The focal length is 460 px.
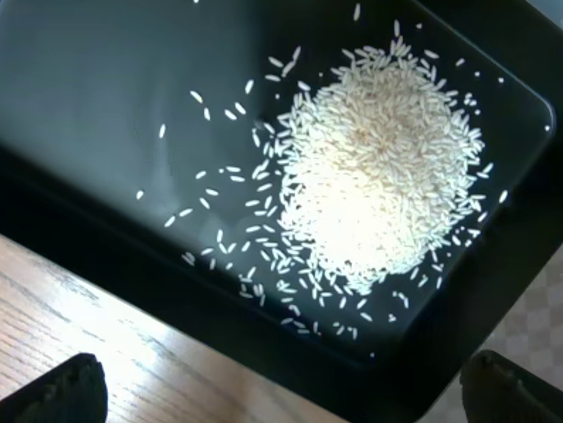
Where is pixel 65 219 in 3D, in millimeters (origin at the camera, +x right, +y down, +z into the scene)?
(-101, 4, 216)

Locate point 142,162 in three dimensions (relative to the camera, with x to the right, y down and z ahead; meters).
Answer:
(-0.065, -0.023, 0.216)

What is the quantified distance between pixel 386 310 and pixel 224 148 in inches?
4.65

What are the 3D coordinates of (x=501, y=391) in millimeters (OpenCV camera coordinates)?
(36, 30, 75)

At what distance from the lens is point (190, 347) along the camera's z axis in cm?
24.5

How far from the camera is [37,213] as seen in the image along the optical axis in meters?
0.208

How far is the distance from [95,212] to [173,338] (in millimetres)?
77

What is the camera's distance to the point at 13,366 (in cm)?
24.2

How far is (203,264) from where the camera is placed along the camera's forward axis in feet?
0.756

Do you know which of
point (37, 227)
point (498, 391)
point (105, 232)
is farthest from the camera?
point (105, 232)

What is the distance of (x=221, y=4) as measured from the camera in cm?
20.1

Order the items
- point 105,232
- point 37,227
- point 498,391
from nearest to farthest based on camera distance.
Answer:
point 498,391 → point 37,227 → point 105,232

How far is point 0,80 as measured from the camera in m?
0.204

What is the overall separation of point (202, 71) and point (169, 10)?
0.029 m

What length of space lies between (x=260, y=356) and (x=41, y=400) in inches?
5.82

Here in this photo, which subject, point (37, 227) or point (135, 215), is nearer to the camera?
point (37, 227)

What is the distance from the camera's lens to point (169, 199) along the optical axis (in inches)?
8.72

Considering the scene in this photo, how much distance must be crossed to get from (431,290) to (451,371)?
4.3 cm

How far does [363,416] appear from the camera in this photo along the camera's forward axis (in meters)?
0.217

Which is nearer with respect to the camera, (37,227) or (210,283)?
(37,227)

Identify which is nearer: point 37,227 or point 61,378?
point 61,378

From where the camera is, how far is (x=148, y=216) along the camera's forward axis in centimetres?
22.3

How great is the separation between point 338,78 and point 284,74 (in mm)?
25
